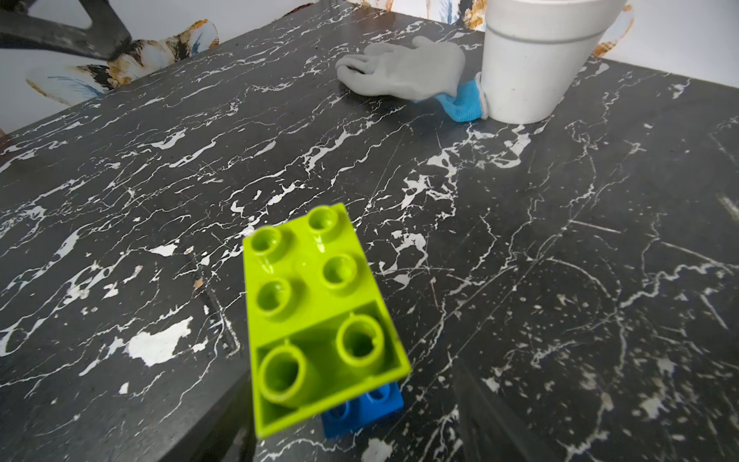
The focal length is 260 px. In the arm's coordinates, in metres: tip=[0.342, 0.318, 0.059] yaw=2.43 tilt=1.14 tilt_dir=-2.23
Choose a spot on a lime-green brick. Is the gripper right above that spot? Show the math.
Lime-green brick: at (298, 331)
Where the gripper would land: (360, 381)
Error right in the image ≈ -0.009 m
Error up in the image ≈ 0.001 m
Image right, in the arm's axes = (cos(yaw), sin(yaw)) = (cos(2.43), sin(2.43)) = (-0.757, 0.653)
Image up, in the arm's axes = (-sin(yaw), cos(yaw)) = (-0.653, -0.757)
Move = error right × image right + error up × image up = -0.009 × (-0.757, 0.653) + 0.001 × (-0.653, -0.757) = (0.006, -0.007) m
Target = tip + move = (0.342, 0.318) + (0.006, -0.007) = (0.348, 0.311) m
Length of the move = √(0.006² + (-0.007)²) = 0.009 m
Lined up (within 0.02 m)? 0.009 < 0.02, so yes
